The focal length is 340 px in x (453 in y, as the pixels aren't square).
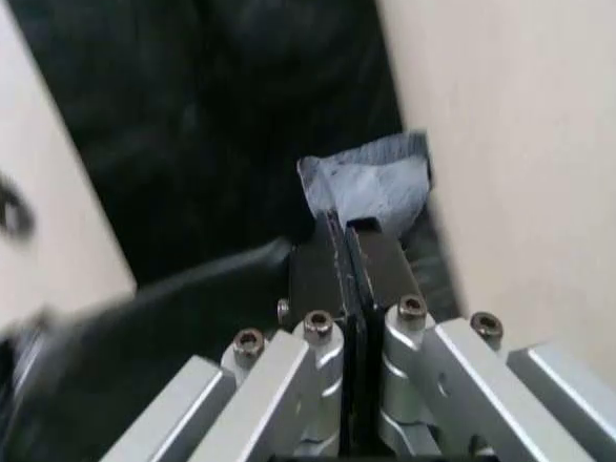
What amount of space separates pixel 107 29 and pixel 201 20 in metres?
0.086

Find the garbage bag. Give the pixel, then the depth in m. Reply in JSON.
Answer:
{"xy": [227, 100], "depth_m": 0.342}

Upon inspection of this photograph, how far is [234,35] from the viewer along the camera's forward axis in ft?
1.066

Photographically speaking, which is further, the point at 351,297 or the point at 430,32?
the point at 430,32

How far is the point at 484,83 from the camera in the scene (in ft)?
1.134

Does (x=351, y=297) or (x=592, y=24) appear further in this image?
(x=592, y=24)

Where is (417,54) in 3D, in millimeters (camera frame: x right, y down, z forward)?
(110, -134, 347)

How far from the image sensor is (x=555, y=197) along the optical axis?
1.200 ft

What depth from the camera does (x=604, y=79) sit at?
329 millimetres

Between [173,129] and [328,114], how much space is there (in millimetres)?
158

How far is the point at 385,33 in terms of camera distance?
1.027 ft

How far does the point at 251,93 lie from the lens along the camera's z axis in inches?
13.36

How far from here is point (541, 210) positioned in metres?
0.372

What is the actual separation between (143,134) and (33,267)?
0.328 meters

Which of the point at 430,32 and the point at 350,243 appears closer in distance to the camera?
the point at 350,243

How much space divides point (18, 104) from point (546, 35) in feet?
2.025

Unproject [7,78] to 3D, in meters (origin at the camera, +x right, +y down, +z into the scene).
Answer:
(-0.389, -0.149, 0.426)

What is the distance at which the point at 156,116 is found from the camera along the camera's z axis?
1.115 ft
